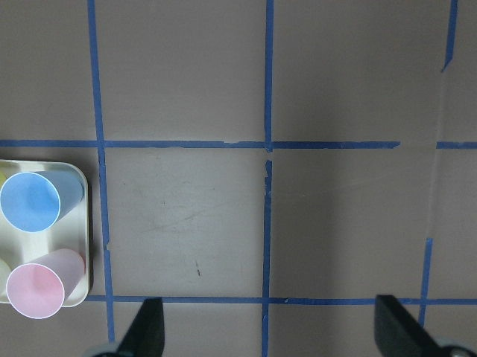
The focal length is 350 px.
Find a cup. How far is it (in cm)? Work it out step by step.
Pixel: (40, 284)
Edge pixels: (37, 259), (58, 310)
Apparent size = √((58 − 37)² + (310 − 259)²) = 55 px
Real size ≈ 7.3 cm
Distance = focal length × real size ÷ apparent size = 350 × 7.3 ÷ 55 = 46.5 cm
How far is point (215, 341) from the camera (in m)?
0.55
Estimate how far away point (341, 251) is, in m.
0.52
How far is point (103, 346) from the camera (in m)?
0.55
